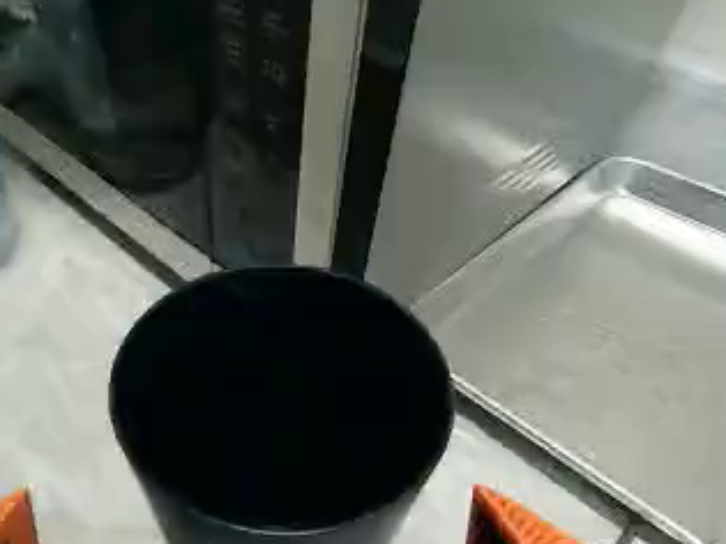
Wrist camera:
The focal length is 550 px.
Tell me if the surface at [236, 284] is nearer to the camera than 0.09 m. No.
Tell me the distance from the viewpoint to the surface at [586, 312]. 0.420 m.
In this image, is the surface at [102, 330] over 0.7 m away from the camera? No.
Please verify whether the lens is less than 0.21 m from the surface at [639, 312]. No.
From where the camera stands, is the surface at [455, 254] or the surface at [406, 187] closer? The surface at [406, 187].
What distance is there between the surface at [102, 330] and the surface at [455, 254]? 0.239 m.
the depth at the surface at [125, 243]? 0.416 m.
